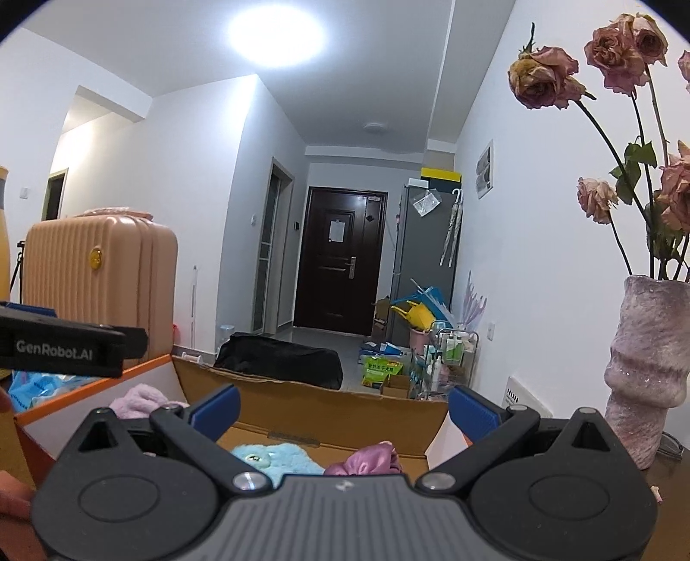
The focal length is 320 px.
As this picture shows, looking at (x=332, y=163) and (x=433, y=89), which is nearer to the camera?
(x=433, y=89)

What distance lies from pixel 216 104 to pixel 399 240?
7.183ft

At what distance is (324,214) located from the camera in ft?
14.951

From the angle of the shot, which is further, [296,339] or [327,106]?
[296,339]

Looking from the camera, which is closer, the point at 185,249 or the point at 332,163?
the point at 185,249

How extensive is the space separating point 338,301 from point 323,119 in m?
2.537

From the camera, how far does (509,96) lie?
1.321 meters

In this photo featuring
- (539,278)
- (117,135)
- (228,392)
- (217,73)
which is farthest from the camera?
(117,135)

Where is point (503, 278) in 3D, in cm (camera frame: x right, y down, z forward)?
(79.8, -16.7, 148.4)

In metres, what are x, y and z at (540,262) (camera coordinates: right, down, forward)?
(0.746, -0.189, 1.062)

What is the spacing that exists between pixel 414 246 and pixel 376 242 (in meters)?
1.778

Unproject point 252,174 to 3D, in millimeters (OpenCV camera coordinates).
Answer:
(-895, -1314, 2798)

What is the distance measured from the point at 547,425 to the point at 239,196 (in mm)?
2968

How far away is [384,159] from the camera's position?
413.1 centimetres

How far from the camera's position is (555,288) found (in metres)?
0.927

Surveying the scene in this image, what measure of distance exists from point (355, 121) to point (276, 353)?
10.556ft

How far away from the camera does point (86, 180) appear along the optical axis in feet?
8.689

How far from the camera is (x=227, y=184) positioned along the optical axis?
2.456 meters

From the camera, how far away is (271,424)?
32.9 cm

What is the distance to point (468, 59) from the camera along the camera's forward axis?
1630 mm

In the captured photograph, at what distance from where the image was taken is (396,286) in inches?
112.10

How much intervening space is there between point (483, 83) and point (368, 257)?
296.2 cm

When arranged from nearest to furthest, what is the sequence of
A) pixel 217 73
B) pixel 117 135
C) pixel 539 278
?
1. pixel 539 278
2. pixel 217 73
3. pixel 117 135
